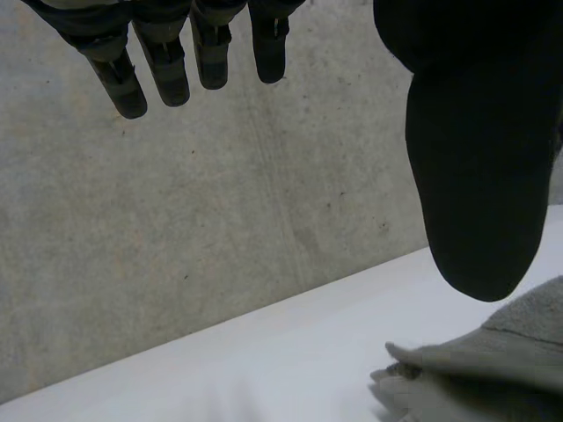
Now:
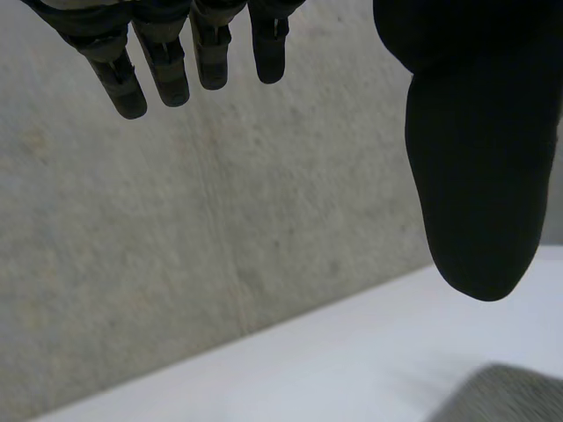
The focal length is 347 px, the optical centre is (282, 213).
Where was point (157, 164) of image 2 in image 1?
[218, 134]
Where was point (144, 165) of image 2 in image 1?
[207, 135]
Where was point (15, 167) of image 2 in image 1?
[100, 139]
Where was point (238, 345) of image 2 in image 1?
[298, 298]
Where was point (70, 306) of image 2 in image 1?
[150, 261]
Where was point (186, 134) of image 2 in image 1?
[242, 105]
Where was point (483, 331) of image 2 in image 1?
[540, 271]
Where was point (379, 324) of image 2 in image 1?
[433, 274]
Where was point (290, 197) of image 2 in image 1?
[340, 162]
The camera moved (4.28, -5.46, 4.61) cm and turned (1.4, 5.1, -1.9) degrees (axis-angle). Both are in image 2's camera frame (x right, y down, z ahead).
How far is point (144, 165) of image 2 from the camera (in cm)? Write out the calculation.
Match in image 1: (207, 135)
Lens distortion: small
Without the rotation = (207, 135) rotated by (-1.4, -5.1, 1.9) degrees = (177, 139)
Parallax in x = 177 - 144 = 33 px
Pixels from centre = 177 - 282 = -105 px
Depth = (focal length * move right - pixels from centre * move ahead) / parallax = (347 * 4.28 - (-105) * 4.61) / 33 = (1485.16 - (-484.05)) / 33 = 1969.21 / 33 = 59.7 cm
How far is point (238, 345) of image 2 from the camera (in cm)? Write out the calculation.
Match in image 1: (298, 298)
Lens distortion: small
Without the rotation = (298, 298) rotated by (-1.4, -5.1, 1.9) degrees = (264, 307)
Parallax in y = 307 - 345 = -38 px
Pixels from centre = 307 - 213 = 94 px
Depth = (focal length * move down - pixels from centre * move ahead) / parallax = (347 * (-5.46) - 94 * 4.61) / (-38) = (-1894.62 - 433.34) / (-38) = -2327.96 / (-38) = 61.3 cm
